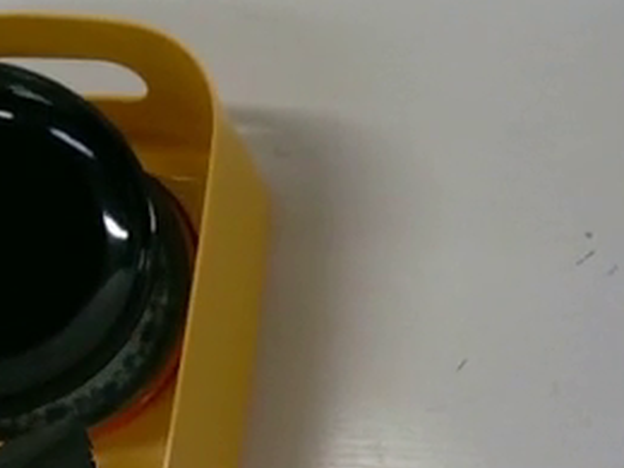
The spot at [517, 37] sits 50 centimetres from the camera.
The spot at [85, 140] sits 41 centimetres from the camera.
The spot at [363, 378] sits 47 centimetres from the camera.
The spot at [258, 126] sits 52 centimetres from the camera.
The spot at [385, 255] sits 48 centimetres from the camera.
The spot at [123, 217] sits 41 centimetres from the camera.
